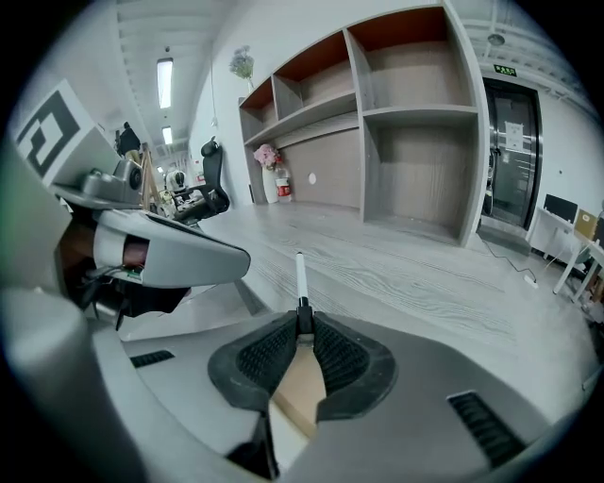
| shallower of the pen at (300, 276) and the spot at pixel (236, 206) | The pen at (300, 276). |
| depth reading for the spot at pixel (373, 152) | 326 mm. |
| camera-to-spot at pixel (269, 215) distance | 536 mm. |
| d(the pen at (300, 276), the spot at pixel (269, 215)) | 437 mm. |
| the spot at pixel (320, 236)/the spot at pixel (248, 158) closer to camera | The spot at pixel (320, 236). |
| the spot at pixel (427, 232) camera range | 282 mm. |
